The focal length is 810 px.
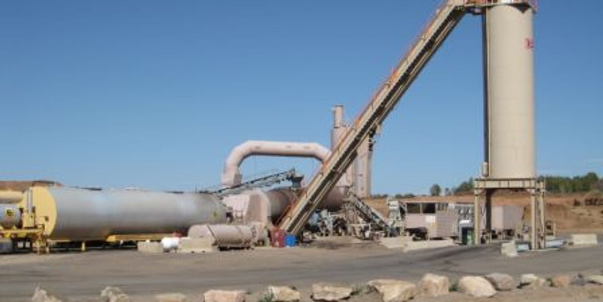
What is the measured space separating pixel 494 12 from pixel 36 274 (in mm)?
31113

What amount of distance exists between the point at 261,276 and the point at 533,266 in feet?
40.3

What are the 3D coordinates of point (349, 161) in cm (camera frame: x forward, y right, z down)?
(5053, 298, 65)

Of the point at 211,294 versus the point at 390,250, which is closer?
the point at 211,294

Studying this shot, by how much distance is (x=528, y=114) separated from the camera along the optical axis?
48.0 metres

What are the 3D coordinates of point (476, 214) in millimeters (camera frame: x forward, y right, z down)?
(48812, 10499, 3811)

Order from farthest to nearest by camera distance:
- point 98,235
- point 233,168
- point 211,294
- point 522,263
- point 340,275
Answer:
point 233,168
point 98,235
point 522,263
point 340,275
point 211,294

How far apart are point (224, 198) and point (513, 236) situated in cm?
2387

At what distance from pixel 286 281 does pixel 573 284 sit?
8923 millimetres

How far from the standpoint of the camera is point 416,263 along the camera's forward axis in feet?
119

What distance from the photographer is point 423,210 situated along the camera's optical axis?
61406 mm

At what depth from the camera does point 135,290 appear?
22.9 metres

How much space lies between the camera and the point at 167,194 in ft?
161

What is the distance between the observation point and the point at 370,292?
67.3 feet

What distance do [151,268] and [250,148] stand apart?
109 ft

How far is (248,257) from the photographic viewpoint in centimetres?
3975

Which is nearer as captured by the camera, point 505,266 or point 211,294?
point 211,294

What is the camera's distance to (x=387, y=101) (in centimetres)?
4869

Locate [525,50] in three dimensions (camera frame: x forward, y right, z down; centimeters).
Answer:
(4753, 1310, -587)

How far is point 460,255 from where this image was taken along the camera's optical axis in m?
40.5

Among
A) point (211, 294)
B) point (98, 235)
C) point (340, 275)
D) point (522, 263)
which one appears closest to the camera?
point (211, 294)

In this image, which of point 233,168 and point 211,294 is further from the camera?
point 233,168

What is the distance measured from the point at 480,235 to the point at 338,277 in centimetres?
2554
